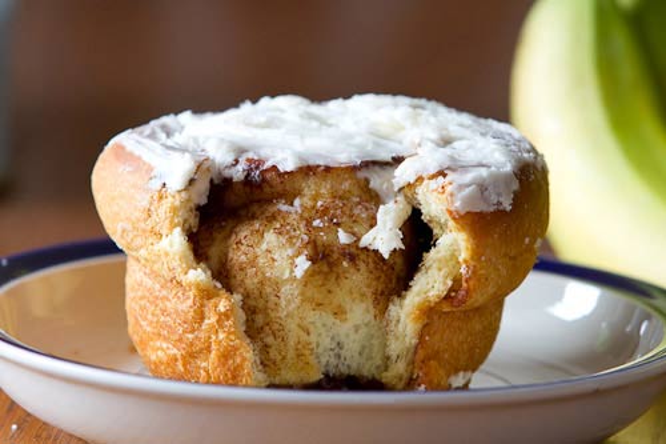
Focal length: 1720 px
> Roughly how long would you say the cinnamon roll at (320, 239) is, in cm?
It's 7.8 centimetres long.
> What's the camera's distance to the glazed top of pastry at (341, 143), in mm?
320 millimetres or so.
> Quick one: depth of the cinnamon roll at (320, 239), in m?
0.313 metres.
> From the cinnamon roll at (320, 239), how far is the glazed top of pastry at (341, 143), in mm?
approx 20 millimetres
